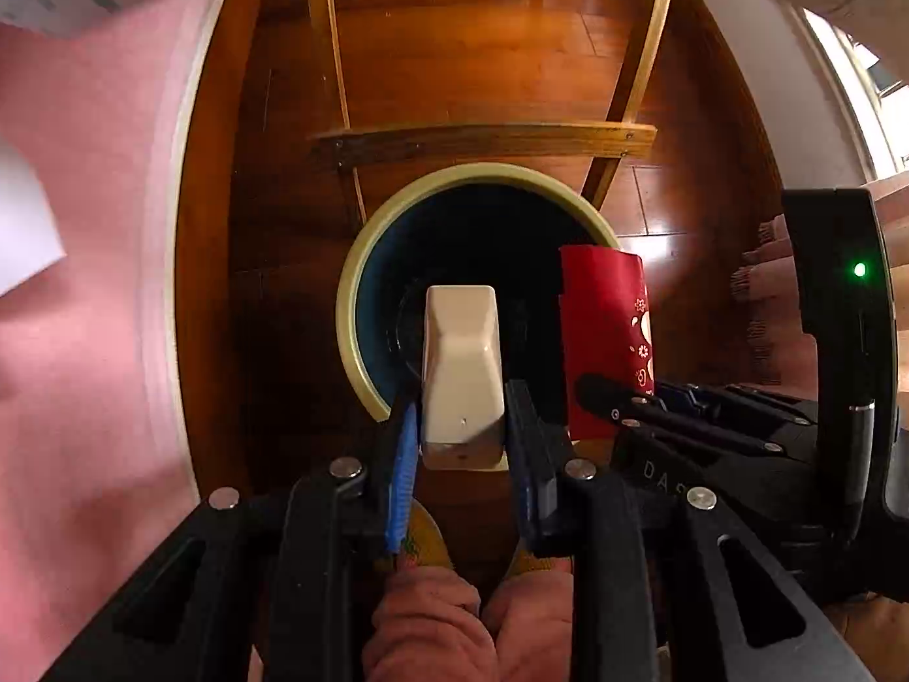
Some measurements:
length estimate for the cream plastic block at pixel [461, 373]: 0.06 m.
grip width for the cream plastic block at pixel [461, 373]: 0.02 m.
